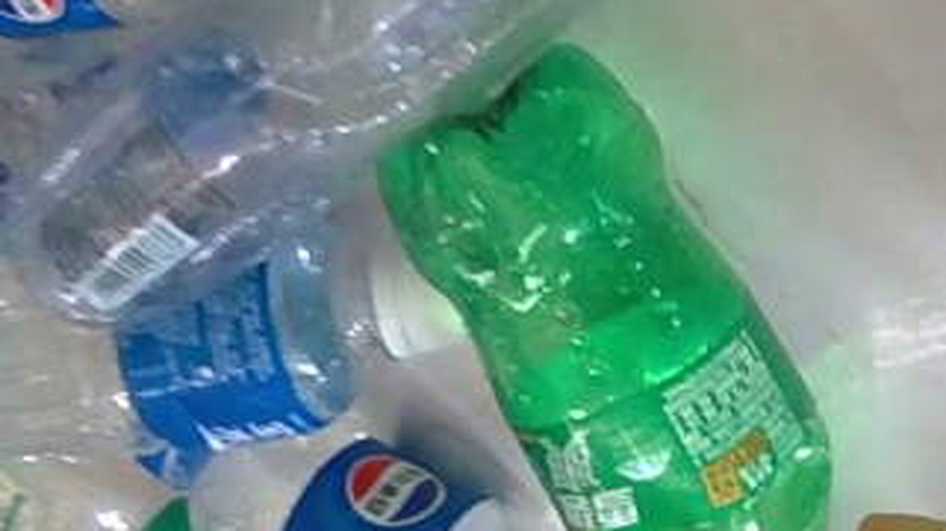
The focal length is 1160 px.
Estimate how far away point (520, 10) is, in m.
0.23
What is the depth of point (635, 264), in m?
0.24
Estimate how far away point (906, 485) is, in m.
0.27
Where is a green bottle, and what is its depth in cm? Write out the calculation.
Pixel: (605, 334)
Edges: (543, 479), (777, 342)
Apparent size = √((777 − 543)² + (479 − 342)²) = 271 px
True size ≈ 5.8 cm
Depth = focal length × true size / apparent size = 1160 × 5.8 / 271 = 24.8 cm
